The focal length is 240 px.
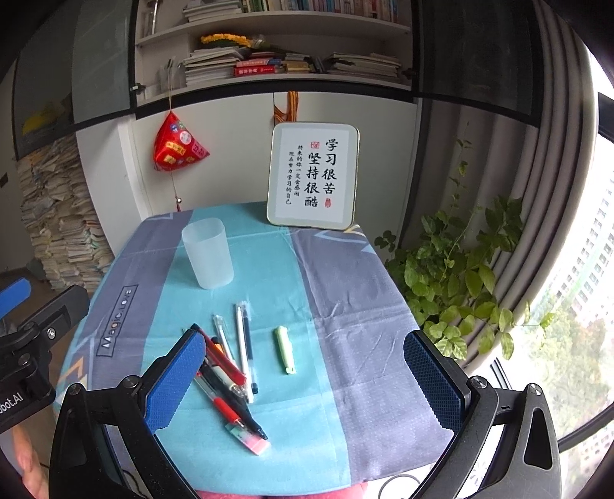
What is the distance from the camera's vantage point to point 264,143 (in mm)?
711

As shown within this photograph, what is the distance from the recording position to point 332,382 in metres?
0.249

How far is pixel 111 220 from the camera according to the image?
0.707 meters

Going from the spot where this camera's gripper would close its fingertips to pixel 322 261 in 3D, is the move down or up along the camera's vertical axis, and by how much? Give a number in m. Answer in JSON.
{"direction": "up", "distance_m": 0.038}

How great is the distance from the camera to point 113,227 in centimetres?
72.5

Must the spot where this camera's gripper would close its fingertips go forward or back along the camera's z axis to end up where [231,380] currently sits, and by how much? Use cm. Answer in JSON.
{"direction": "forward", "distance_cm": 10.3}

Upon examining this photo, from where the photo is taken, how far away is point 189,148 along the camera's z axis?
60.9 cm

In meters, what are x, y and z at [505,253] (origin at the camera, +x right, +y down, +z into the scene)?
(0.570, -0.026, 0.493)

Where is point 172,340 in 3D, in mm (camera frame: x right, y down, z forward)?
(-189, 110, 286)

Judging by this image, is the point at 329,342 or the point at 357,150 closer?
the point at 329,342

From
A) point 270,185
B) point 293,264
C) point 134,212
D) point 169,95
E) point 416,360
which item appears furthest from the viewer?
point 134,212

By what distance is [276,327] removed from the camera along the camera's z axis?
311 mm

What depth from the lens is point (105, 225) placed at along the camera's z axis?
711 millimetres

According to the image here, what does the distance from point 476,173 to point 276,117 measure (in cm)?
66.1

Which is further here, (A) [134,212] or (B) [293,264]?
(A) [134,212]

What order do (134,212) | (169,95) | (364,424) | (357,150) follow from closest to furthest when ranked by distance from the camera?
(364,424), (357,150), (169,95), (134,212)

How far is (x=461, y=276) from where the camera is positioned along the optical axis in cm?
55.7

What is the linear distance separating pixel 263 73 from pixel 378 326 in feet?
2.565

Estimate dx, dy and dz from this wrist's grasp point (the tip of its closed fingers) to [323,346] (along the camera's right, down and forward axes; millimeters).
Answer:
(22, 71, 160)

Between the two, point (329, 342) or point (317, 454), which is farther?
point (329, 342)

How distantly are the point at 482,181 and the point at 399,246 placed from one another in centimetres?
56.5

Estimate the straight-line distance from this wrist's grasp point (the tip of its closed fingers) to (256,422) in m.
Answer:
0.165

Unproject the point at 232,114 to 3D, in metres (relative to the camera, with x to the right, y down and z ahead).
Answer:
(-0.233, -0.478, 0.629)

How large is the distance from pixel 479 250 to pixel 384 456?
563 millimetres

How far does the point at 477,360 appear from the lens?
1.894 ft

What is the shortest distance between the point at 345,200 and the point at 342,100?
435 mm

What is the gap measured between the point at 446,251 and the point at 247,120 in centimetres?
70.7
